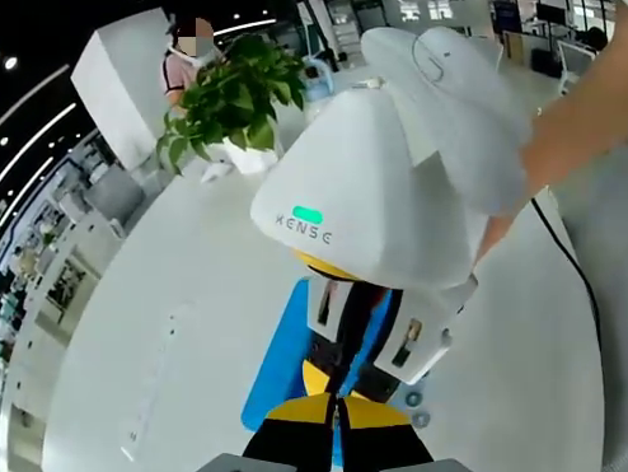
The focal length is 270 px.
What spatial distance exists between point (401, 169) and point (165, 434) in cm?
42.7

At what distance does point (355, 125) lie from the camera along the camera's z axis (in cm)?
6.4

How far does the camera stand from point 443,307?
0.374ft

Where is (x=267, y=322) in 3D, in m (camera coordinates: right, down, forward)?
(-0.063, 0.114, 0.342)

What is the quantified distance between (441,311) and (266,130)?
21.41 inches

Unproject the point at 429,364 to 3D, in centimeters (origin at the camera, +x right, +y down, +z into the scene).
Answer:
(5.9, 6.6, 11.9)

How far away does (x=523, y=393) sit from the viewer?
0.164m

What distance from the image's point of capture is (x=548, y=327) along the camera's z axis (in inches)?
7.58

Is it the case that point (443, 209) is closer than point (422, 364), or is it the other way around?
point (443, 209)

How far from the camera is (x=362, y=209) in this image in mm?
64

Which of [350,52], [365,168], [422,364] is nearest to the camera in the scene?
[365,168]

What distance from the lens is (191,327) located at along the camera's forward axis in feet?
1.270

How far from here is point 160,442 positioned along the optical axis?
0.256 metres

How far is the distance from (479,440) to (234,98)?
0.633 metres

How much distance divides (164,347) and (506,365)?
489mm

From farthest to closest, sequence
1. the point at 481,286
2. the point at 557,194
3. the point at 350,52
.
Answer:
1. the point at 350,52
2. the point at 557,194
3. the point at 481,286

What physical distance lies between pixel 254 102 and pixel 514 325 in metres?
0.598

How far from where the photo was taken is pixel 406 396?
0.706ft

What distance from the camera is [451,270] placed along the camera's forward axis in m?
0.075

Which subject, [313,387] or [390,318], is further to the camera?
[313,387]

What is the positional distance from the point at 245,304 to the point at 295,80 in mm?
502

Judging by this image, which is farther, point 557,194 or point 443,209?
point 557,194

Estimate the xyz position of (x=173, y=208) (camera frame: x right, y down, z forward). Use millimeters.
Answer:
(-450, -97, 777)
